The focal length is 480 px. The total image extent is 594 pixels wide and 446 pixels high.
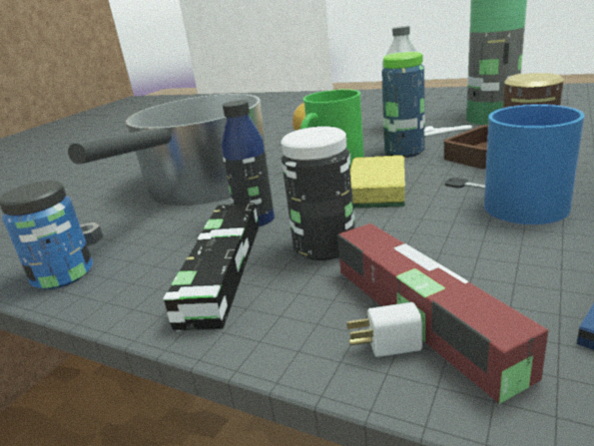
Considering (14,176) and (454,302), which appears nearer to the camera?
(454,302)

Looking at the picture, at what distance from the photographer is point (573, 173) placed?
0.503 m

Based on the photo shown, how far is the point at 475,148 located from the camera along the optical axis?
67.0 cm

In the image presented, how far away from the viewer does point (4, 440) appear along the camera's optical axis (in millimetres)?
1250

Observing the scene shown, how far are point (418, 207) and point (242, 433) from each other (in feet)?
2.802

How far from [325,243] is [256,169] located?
0.451ft

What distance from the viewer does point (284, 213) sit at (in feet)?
2.033

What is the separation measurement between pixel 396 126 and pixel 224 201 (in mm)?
285

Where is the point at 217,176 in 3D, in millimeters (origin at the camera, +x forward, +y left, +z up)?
(667, 111, 66)

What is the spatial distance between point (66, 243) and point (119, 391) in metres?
1.018

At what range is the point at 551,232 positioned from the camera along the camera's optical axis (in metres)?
0.497

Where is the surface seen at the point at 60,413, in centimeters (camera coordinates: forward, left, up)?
(131.4, 65.4, -52.7)

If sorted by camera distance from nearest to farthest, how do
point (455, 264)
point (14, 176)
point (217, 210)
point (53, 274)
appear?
point (455, 264), point (53, 274), point (217, 210), point (14, 176)

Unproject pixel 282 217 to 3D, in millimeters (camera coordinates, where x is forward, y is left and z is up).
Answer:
(609, 19, 8)

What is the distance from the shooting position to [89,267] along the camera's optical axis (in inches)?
20.86

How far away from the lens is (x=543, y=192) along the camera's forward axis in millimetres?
499

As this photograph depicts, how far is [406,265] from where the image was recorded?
0.391 metres

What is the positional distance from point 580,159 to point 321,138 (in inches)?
16.53

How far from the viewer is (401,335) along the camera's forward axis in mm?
352

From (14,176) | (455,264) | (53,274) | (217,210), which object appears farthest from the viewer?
(14,176)

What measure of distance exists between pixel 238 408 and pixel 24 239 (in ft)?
0.934

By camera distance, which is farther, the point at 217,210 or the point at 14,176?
the point at 14,176
